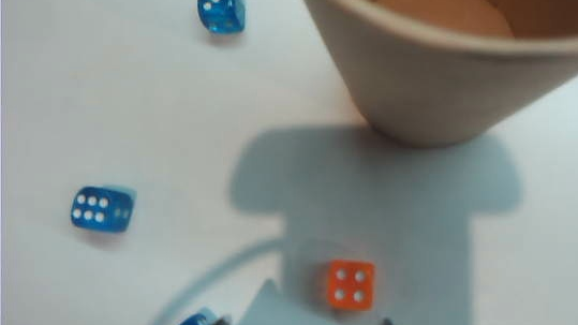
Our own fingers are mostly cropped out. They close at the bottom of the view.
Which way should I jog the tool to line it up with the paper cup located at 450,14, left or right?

From what I can see, right.

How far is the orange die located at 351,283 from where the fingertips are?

My estimate: 3.1 centimeters.

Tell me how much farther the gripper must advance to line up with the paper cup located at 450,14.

Approximately 8.5 centimeters.

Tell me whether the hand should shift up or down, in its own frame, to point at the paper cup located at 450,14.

Go up.

